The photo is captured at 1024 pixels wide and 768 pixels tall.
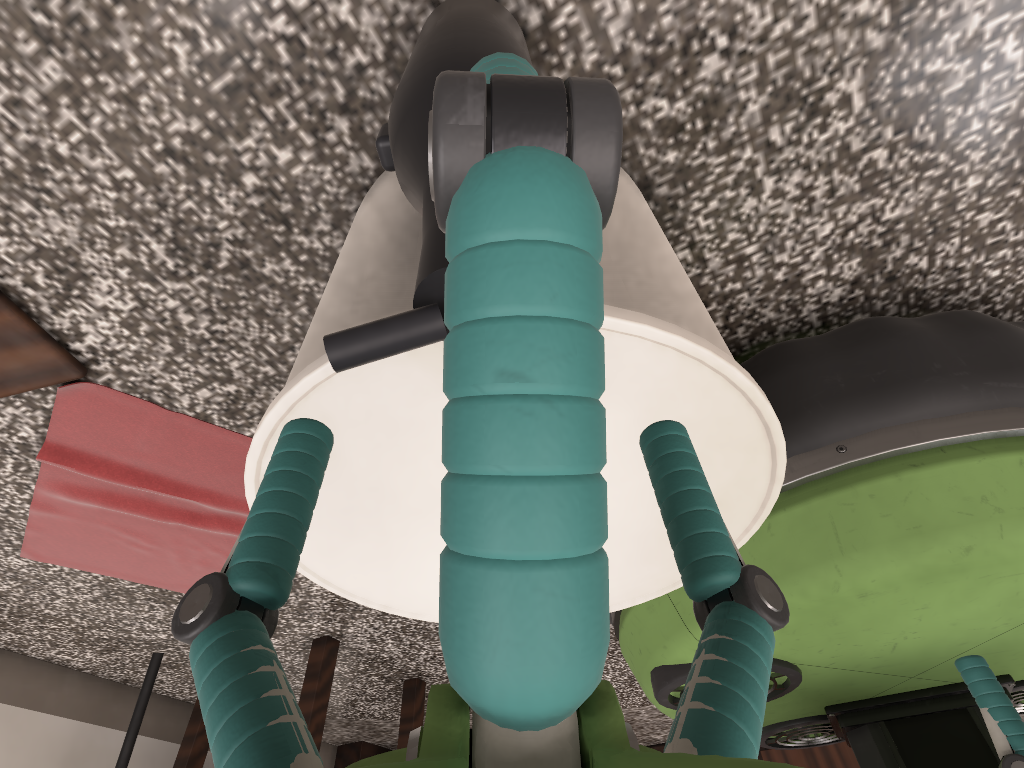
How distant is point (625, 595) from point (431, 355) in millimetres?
248

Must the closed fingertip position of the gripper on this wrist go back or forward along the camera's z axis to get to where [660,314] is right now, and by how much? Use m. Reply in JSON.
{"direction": "forward", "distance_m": 0.092}

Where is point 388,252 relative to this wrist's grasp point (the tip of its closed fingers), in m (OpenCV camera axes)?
(-0.057, -0.058, 0.134)

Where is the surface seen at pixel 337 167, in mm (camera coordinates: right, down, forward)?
(-129, -161, 390)

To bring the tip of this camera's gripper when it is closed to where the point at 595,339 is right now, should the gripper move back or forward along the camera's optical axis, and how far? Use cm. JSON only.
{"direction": "back", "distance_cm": 8.9}

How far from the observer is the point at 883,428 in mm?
405

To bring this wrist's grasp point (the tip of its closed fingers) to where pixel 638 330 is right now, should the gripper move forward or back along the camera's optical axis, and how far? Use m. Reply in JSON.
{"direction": "forward", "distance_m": 0.071}

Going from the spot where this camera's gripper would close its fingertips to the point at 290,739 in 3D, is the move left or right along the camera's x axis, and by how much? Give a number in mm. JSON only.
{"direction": "left", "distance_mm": 30}

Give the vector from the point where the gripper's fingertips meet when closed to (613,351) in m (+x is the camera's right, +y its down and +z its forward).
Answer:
(0.045, -0.005, 0.080)

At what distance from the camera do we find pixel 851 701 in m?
0.561

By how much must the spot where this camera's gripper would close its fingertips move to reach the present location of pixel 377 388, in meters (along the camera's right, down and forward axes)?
(-0.051, 0.010, 0.089)

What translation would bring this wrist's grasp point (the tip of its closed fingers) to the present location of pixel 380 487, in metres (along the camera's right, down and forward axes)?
(-0.062, 0.060, 0.136)

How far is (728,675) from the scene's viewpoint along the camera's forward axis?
9.5cm

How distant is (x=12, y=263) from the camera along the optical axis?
1.418ft

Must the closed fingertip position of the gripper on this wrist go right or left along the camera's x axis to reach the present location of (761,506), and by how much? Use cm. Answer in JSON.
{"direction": "right", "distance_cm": 14.4}

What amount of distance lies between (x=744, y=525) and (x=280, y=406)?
259 mm

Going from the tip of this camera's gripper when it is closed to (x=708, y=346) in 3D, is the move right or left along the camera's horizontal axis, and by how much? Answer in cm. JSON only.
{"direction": "right", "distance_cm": 8.5}

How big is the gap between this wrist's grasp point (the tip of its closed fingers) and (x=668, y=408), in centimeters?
13.0

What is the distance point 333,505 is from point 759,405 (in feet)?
0.705

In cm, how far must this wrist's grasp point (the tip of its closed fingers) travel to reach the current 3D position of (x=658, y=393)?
12.0
